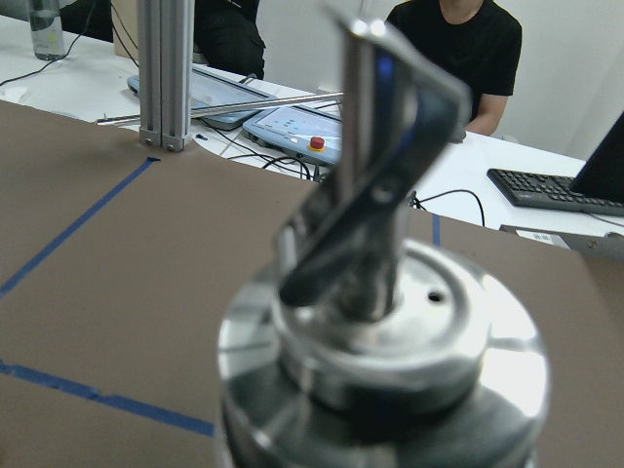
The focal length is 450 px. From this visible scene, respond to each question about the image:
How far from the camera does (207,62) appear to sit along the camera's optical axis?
1.435m

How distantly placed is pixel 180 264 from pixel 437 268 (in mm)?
351

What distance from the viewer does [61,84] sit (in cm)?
101.5

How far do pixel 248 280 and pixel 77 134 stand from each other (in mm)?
373

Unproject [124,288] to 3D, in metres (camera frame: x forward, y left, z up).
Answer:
(0.424, 0.178, -0.052)

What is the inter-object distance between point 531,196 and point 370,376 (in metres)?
0.941

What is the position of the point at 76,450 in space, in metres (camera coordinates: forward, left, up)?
(0.300, 0.158, -0.146)

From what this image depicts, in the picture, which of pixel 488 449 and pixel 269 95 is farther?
pixel 269 95

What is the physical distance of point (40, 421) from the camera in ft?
1.020

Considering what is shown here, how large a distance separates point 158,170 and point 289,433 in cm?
52.3

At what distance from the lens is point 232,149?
90.5 cm

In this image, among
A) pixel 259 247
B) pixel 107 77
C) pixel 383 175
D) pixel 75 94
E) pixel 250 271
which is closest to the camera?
pixel 383 175

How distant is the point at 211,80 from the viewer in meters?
1.127

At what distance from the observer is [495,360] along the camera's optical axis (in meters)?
0.145

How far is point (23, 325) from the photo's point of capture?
1.219 feet

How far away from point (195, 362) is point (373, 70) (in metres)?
0.323

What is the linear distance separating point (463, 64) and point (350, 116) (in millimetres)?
1553

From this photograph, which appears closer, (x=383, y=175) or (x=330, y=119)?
(x=383, y=175)

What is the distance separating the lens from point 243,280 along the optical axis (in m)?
0.463

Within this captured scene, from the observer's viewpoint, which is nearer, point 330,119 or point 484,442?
point 484,442

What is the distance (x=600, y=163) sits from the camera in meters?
0.675

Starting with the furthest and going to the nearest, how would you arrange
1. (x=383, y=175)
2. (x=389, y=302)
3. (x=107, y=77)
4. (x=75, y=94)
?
1. (x=107, y=77)
2. (x=75, y=94)
3. (x=389, y=302)
4. (x=383, y=175)

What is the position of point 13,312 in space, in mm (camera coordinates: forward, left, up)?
(379, 253, -68)
